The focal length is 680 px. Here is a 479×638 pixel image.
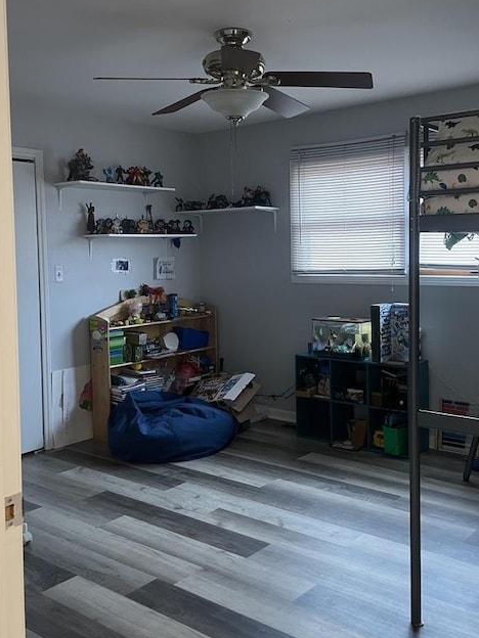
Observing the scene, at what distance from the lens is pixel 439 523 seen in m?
3.62

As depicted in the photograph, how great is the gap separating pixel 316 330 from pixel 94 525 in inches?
89.3

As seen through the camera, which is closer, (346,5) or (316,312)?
(346,5)

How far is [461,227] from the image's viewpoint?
8.37 ft

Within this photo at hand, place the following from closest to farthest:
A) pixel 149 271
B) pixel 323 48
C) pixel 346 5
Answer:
pixel 346 5
pixel 323 48
pixel 149 271

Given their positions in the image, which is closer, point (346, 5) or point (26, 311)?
point (346, 5)

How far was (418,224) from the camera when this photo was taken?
2.62m

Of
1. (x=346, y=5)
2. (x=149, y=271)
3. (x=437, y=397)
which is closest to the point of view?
(x=346, y=5)

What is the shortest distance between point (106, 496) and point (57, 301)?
167cm

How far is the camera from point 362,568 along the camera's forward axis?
3.14m

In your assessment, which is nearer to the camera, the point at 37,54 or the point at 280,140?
the point at 37,54

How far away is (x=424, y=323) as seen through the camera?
16.0ft

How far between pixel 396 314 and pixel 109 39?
2.64m

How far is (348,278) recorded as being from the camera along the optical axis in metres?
5.31

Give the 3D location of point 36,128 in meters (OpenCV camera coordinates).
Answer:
(-1.47, -1.39, 4.96)

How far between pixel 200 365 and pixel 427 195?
3.65 m

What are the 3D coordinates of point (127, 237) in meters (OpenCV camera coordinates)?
(-0.90, -0.66, 5.51)

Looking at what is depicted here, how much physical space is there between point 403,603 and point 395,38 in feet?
8.83

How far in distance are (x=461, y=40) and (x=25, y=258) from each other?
3220 mm

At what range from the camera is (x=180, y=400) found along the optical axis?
536 centimetres

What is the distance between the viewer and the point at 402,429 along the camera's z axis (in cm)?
473

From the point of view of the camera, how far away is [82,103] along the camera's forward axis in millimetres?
4931

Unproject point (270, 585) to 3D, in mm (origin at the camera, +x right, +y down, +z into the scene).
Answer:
(138, 1160, 3024)
